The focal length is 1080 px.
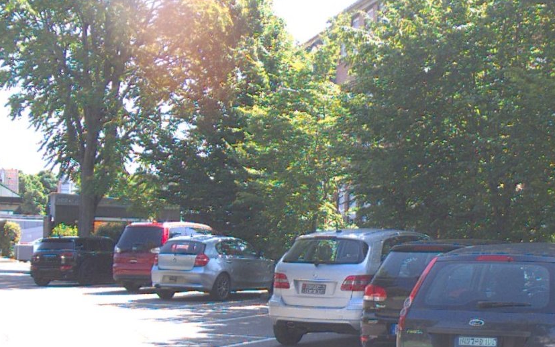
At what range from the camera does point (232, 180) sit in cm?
3502

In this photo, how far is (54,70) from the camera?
3879cm

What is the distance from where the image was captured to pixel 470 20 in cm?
1673

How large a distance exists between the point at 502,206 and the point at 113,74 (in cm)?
2847

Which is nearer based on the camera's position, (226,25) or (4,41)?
(226,25)

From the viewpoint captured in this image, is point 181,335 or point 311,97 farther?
point 311,97

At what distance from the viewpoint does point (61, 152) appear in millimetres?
39500

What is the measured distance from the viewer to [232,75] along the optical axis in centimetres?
3533

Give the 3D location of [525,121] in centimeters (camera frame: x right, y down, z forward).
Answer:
(319, -64, 1377)

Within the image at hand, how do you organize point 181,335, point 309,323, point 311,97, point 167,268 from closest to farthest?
point 309,323, point 181,335, point 167,268, point 311,97

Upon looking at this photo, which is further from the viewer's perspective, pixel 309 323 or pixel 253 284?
pixel 253 284

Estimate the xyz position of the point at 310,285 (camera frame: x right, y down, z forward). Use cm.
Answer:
(45, 145, 1467)

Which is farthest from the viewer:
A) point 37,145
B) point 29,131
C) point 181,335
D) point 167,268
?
point 29,131

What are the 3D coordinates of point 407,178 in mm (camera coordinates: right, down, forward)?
(2296, 71, 19041)

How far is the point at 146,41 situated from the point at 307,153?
1425 cm

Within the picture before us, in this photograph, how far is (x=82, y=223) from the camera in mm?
39931

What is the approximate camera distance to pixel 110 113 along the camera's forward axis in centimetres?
3895

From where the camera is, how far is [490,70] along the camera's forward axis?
16.6 metres

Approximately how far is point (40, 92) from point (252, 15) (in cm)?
819

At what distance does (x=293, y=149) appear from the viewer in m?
26.1

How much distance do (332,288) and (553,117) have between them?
377 centimetres

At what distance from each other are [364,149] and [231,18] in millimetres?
15677

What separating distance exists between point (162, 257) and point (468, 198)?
1013 centimetres
